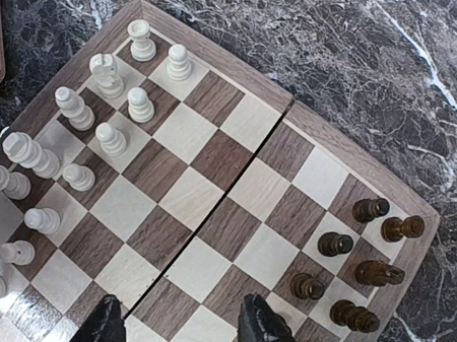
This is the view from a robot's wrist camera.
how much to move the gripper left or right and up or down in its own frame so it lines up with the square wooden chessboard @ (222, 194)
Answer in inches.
right 1.0 inches, down 1.4 inches
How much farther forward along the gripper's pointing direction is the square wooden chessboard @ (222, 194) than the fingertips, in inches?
roughly 4.4 inches
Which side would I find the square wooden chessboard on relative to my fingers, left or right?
right
